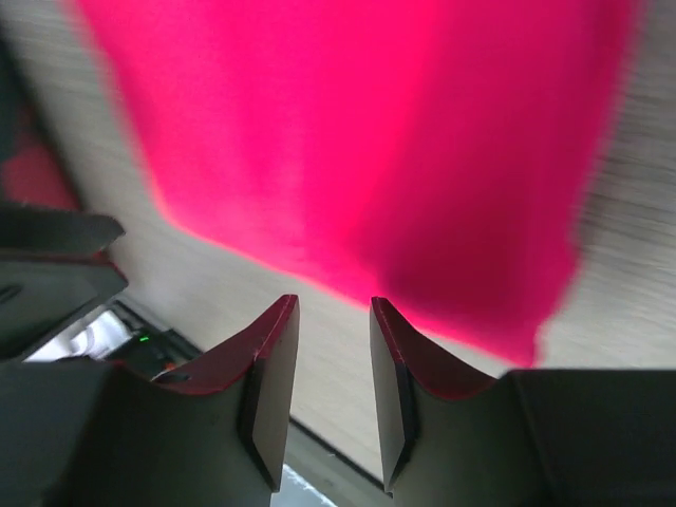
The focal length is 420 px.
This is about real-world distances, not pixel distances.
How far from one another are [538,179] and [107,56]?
0.23 m

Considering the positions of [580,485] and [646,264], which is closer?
[580,485]

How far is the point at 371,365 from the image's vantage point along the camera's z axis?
0.26m

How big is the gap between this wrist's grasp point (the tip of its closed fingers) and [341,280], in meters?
0.06

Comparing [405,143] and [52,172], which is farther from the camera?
[52,172]

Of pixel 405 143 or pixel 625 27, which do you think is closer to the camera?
pixel 625 27

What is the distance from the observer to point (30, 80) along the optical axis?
0.35 metres

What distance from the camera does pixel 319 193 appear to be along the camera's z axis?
0.18 metres

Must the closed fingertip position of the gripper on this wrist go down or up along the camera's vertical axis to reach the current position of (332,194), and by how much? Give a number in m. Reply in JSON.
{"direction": "up", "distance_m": 0.043}

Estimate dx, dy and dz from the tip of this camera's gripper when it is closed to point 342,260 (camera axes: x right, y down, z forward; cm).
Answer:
(0.4, -1.4, 4.7)

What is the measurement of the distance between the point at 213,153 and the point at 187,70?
0.129 ft

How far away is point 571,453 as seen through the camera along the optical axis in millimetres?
31

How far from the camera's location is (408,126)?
14.1 cm

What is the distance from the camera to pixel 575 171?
12.1 cm

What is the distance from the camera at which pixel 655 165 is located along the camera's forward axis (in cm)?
11.1

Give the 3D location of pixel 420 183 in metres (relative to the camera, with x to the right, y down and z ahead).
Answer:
(0.029, -0.025, 0.149)

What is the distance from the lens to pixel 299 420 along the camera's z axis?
1.276ft

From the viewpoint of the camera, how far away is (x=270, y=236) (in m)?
0.22

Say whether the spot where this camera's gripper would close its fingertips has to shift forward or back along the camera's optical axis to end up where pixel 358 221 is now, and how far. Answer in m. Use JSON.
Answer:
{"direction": "forward", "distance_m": 0.029}

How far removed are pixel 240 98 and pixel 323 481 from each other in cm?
40.4

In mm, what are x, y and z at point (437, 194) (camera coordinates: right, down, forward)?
(35, -21, 147)

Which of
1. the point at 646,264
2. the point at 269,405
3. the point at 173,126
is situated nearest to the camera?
the point at 269,405

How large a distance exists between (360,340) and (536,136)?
162 mm

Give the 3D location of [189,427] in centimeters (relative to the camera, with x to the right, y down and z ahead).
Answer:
(-1.8, 2.1, 5.1)

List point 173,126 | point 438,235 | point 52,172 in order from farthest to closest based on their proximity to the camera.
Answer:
1. point 52,172
2. point 173,126
3. point 438,235

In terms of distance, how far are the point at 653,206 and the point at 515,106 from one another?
0.159 ft

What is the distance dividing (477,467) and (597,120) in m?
0.11
